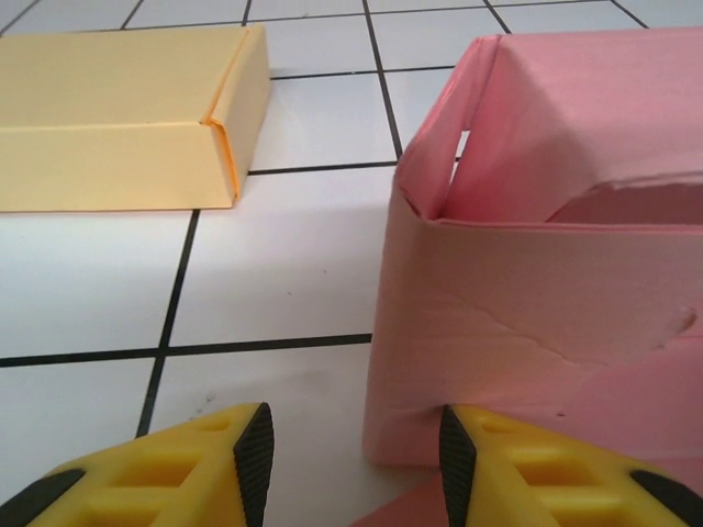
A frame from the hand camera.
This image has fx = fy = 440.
[request] For the log: distance between the pink paper box at column 527, row 318 and point column 603, row 25?
Options: 49.3 centimeters | 24.5 centimeters | 34.7 centimeters | 70.0 centimeters
[reply] 34.7 centimeters
[request] Guess how far the yellow box at column 121, row 121 is from the lens.
Options: 9.5 centimeters | 17.6 centimeters
[reply] 17.6 centimeters
[request] What is the depth value of the pink paper box at column 527, row 318?
Options: 4.1 centimeters | 7.3 centimeters
[reply] 7.3 centimeters
[request] I want to know how far point column 580, row 249 is from the yellow box at column 121, row 121.
Options: 10.0 centimeters | 5.6 centimeters | 18.0 centimeters | 32.2 centimeters
[reply] 18.0 centimeters
